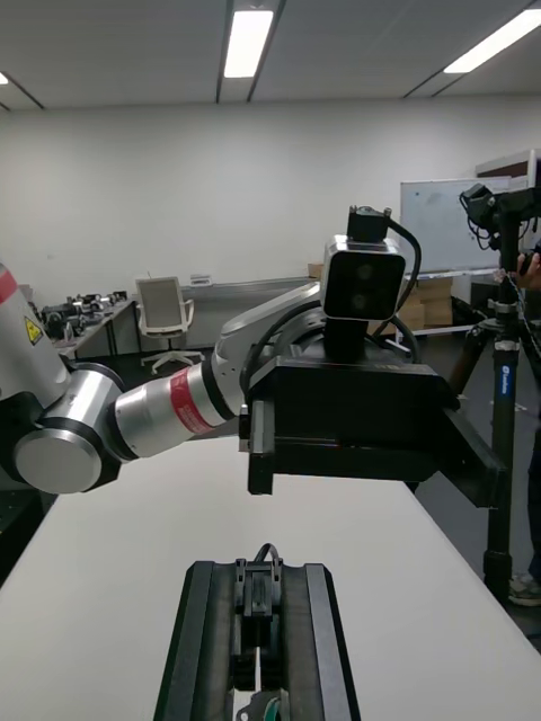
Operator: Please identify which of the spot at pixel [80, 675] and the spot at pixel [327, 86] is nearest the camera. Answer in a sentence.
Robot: Between the spot at pixel [80, 675] and the spot at pixel [327, 86], the one that comes first in depth is the spot at pixel [80, 675].
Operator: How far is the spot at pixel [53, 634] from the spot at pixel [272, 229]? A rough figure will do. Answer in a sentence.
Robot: distance from the spot at pixel [53, 634] to the spot at pixel [272, 229] is roughly 4.9 m
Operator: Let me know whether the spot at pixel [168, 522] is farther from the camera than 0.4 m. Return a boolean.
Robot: True
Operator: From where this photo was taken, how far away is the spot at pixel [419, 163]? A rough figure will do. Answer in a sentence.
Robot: Measured from the camera, the spot at pixel [419, 163] is 5.1 m away.
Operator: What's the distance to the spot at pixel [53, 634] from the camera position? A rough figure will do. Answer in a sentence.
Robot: By my estimate, the spot at pixel [53, 634] is 0.6 m from the camera.
